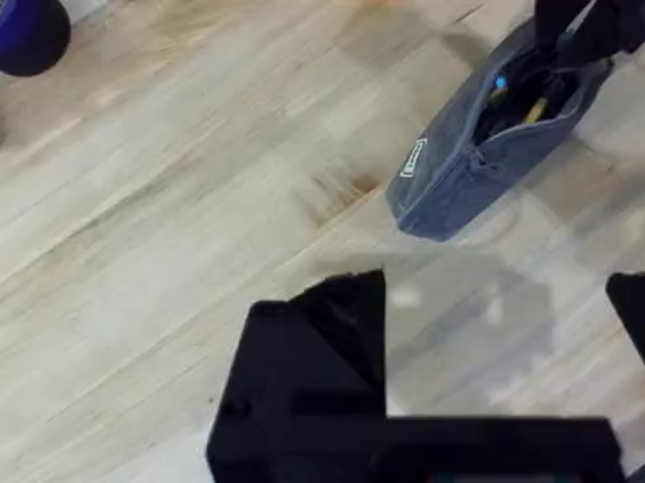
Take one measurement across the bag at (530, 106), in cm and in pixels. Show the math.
Actual span ≈ 9.3 cm
Opposite edges: (484, 64), (564, 137)
Span in the image = sqrt((564 - 484)^2 + (137 - 64)^2) = 108 px
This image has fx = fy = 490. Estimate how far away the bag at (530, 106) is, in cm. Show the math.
Depth = focal length * actual span / span in the image = 490 * 9.3 / 108 = 42.2 cm
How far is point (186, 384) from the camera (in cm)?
46.6
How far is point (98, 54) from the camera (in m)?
0.497
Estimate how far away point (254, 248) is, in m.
0.477
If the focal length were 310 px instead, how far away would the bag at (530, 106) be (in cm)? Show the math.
Depth = focal length * actual span / span in the image = 310 * 9.3 / 108 = 26.7 cm
